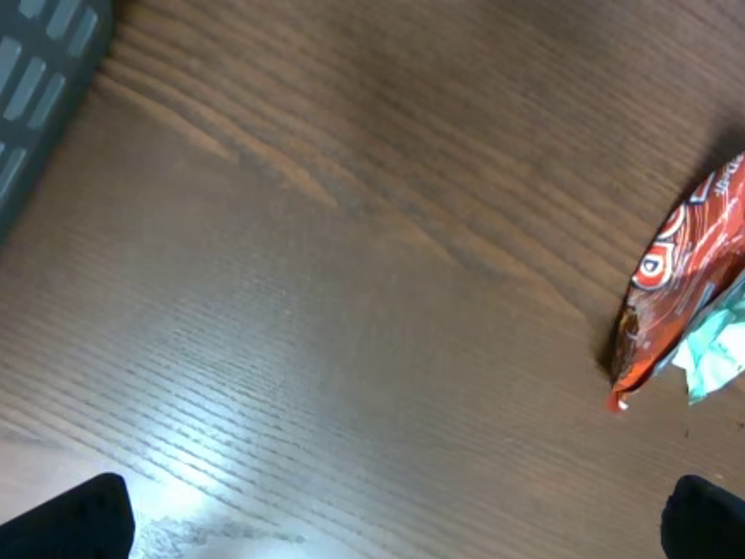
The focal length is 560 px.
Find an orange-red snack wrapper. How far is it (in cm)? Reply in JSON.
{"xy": [709, 246], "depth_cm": 31.0}
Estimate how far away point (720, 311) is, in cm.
30.3
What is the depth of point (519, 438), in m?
0.34
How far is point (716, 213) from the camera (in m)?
0.31
